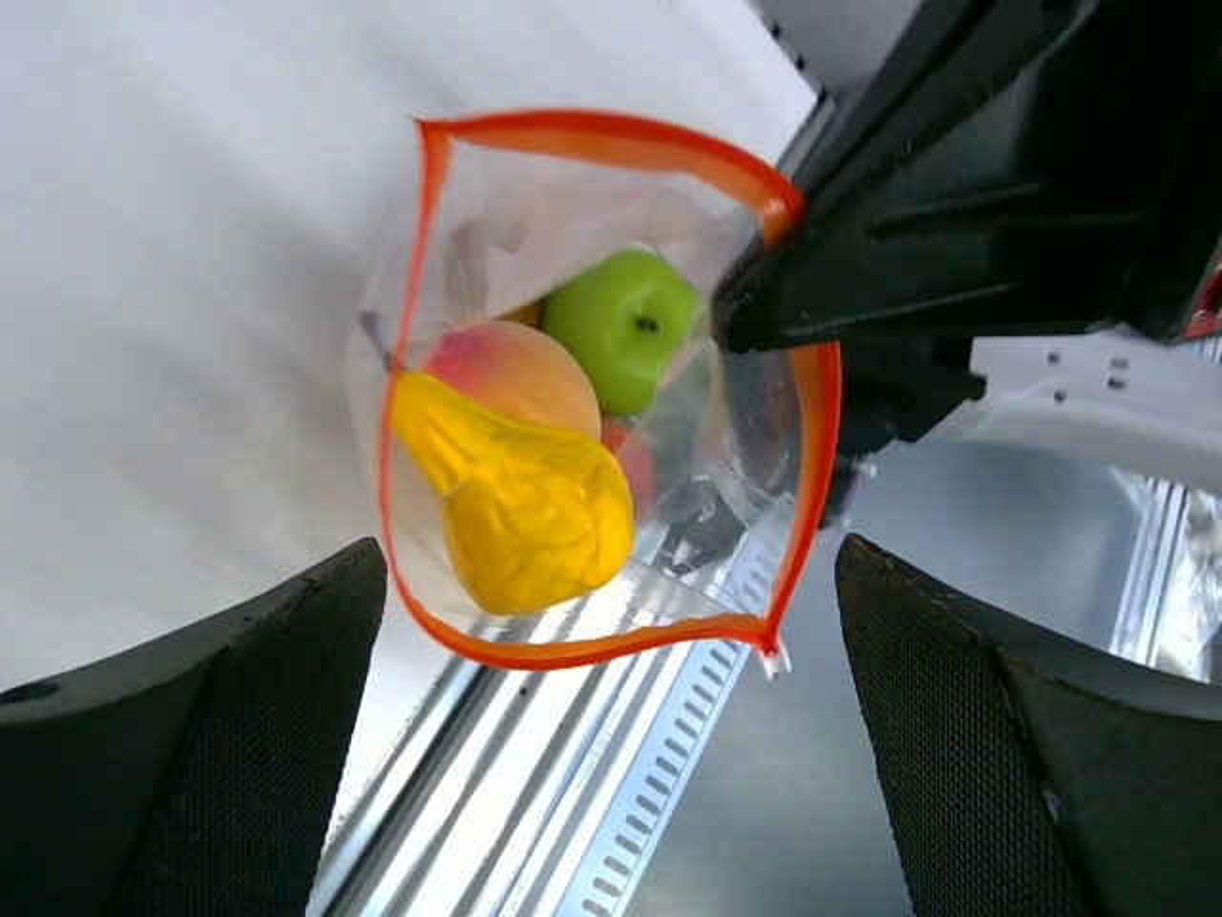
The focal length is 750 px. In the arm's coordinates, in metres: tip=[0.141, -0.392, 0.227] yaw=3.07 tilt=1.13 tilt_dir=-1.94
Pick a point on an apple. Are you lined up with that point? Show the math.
Apple: at (621, 316)
Spot straight below the gripper: (483, 561)
Offset right in the picture ≈ 0.093 m
Offset up in the picture ≈ 0.112 m
Picture right, in the arm's axes = (cos(yaw), sin(yaw)) = (cos(3.07), sin(3.07)) = (-0.997, 0.072)
Picture up, in the arm's axes = (-sin(yaw), cos(yaw)) = (-0.072, -0.997)
Move = offset right * picture right + offset up * picture up = 0.093 * (-0.997, 0.072) + 0.112 * (-0.072, -0.997) = (-0.101, -0.105) m
Target = tip + move = (0.141, -0.392) + (-0.101, -0.105) = (0.040, -0.497) m
Length of the move = sqrt((-0.101)^2 + (-0.105)^2) = 0.146 m
Lined up (within 0.02 m)? 0.146 >= 0.02, so no
